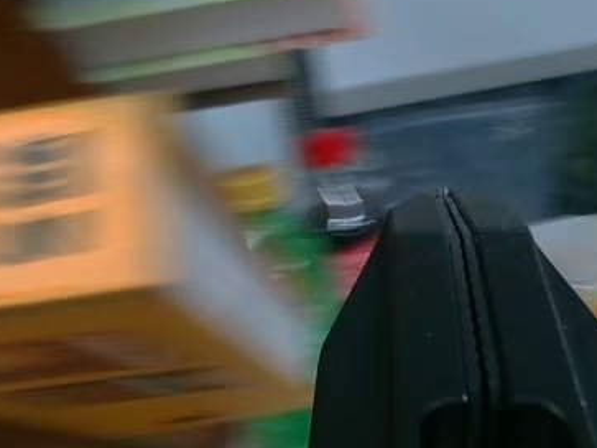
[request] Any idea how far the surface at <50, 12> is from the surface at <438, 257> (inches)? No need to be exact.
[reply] about 9 in
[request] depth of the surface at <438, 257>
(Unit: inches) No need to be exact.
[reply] about 3 in
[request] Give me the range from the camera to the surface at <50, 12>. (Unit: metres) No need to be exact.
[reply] about 0.25 m
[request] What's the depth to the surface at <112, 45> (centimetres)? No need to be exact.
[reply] about 25 cm
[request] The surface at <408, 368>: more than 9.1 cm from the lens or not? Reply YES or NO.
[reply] NO
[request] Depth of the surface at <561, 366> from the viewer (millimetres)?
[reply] about 62 mm
